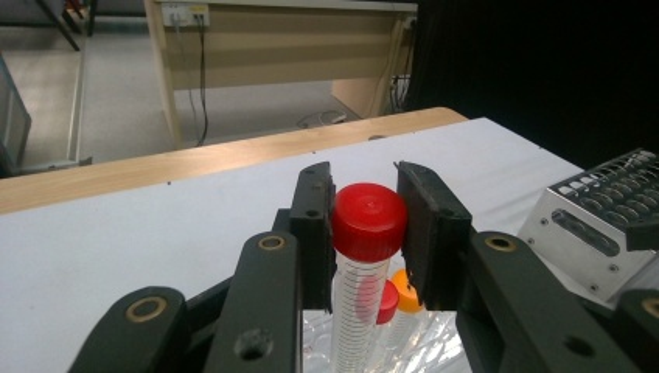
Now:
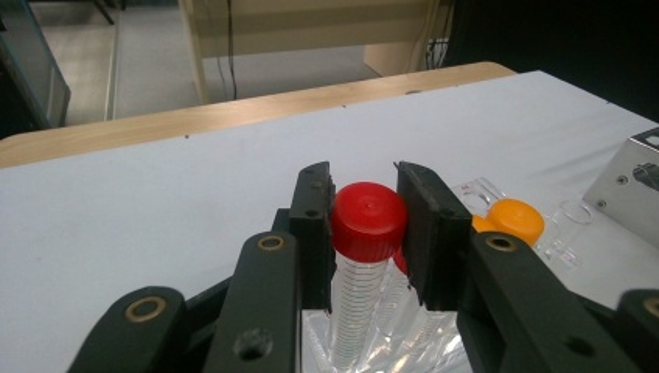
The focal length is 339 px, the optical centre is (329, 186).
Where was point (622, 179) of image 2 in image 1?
[544, 221]
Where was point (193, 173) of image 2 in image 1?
[176, 219]
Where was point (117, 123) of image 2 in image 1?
[97, 168]
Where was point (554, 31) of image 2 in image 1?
[500, 76]
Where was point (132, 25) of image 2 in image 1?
[99, 52]
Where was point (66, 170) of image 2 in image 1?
[52, 218]
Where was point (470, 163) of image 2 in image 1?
hidden
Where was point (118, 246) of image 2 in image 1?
[109, 292]
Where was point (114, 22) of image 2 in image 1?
[79, 49]
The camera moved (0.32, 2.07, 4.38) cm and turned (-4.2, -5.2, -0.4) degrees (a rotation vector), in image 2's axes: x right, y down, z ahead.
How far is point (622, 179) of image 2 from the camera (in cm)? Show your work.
Same point in image 1: (544, 221)
Lens distortion: small
Without the rotation = (544, 221) rotated by (4.2, 5.2, 0.4) degrees = (588, 199)
Parallax in x = 588 - 622 = -34 px
Pixels from centre = 588 - 329 = 259 px
Depth = (focal length * move right - pixels from centre * move ahead) / parallax = (339 * 0.32 - 259 * 4.38) / (-34) = (108.48 - 1134.42) / (-34) = -1025.94 / (-34) = 30.2 cm
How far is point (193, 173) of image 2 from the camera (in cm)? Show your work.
Same point in image 1: (176, 219)
Lens distortion: small
Without the rotation = (176, 219) rotated by (4.2, 5.2, 0.4) degrees = (212, 192)
Parallax in x = 212 - 193 = 19 px
Pixels from centre = 212 - 329 = -117 px
Depth = (focal length * move right - pixels from centre * move ahead) / parallax = (339 * 0.32 - (-117) * 4.38) / 19 = (108.48 - (-512.46)) / 19 = 620.94 / 19 = 32.7 cm
